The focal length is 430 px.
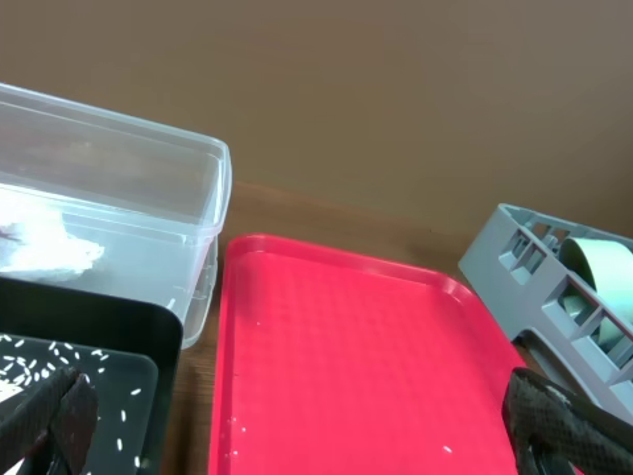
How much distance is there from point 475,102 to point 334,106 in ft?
0.67

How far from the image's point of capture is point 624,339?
375mm

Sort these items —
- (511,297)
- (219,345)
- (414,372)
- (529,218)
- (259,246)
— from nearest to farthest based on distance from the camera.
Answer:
(219,345)
(414,372)
(259,246)
(511,297)
(529,218)

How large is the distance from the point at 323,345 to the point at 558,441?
0.30 meters

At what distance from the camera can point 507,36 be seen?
57.3cm

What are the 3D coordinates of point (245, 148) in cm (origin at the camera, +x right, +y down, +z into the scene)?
(-9.9, -12.5, 59.7)

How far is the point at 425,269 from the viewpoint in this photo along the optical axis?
0.52 metres

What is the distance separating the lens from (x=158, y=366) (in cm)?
29.4

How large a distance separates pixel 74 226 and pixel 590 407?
267mm

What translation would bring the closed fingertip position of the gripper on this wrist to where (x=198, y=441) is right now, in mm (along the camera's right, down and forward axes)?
(-68, 92, 165)

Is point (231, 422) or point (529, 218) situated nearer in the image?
point (231, 422)

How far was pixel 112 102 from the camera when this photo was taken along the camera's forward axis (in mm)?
538

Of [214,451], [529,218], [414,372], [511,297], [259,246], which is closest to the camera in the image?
[214,451]

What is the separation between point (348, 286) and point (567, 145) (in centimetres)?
45.7

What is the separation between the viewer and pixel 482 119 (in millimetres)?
630

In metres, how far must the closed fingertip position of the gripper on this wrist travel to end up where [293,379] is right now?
0.24

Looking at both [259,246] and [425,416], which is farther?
[259,246]

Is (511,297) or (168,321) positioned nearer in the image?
(168,321)

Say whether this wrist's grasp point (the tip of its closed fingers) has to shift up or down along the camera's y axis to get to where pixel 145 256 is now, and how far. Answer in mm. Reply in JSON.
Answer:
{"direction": "up", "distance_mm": 21}

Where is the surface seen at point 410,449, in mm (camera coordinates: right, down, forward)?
(68, 152, 308)

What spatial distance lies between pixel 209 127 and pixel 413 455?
1.508 feet

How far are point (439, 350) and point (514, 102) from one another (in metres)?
0.40

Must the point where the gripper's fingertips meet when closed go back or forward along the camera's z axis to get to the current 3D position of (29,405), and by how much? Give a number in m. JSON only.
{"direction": "back", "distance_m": 0.023}

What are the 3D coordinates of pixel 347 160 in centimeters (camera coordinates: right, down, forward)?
(4.5, -11.3, 63.0)

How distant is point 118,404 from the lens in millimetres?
261

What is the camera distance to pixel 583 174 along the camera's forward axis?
707 mm

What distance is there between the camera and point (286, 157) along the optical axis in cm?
61.4
